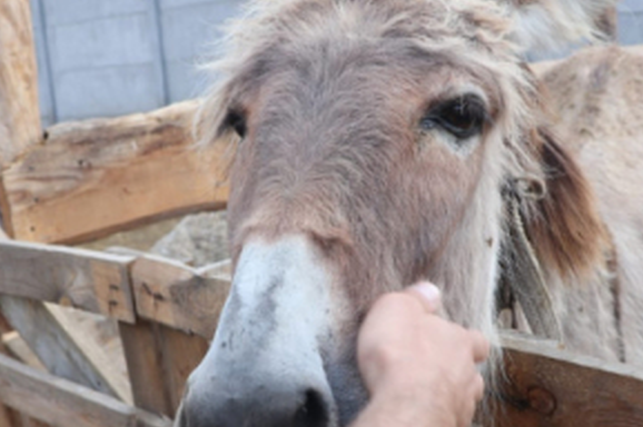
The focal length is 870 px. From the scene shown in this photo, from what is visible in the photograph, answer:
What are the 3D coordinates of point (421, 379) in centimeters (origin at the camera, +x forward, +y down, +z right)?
(105, 20, 12)

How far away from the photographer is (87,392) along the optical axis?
2553 mm

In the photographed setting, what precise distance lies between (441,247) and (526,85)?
1.93 ft

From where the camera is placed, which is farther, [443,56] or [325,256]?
[443,56]

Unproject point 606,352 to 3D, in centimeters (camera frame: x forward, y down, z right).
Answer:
(250, 40, 81)

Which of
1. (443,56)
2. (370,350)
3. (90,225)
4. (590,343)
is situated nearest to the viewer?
(370,350)

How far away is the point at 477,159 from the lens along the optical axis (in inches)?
75.7

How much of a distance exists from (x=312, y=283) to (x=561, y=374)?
0.49m

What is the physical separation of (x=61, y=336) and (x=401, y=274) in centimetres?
145

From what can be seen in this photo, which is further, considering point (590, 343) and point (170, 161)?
point (170, 161)

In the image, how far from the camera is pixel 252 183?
1730mm

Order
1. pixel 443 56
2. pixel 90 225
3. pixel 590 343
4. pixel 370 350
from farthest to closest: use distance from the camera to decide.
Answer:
pixel 90 225 → pixel 590 343 → pixel 443 56 → pixel 370 350

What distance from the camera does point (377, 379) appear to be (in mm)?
1085

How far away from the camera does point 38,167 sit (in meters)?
3.12

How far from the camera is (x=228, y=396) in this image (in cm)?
130

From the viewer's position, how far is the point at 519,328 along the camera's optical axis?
2302mm

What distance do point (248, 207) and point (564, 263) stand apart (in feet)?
3.25

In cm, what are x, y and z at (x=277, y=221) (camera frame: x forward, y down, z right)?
(156, 2, -8)

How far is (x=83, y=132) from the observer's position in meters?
3.17

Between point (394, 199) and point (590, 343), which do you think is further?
point (590, 343)

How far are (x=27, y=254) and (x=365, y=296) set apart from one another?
1.39 m

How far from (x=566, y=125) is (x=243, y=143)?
2.12 meters

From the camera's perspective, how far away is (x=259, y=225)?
156 cm
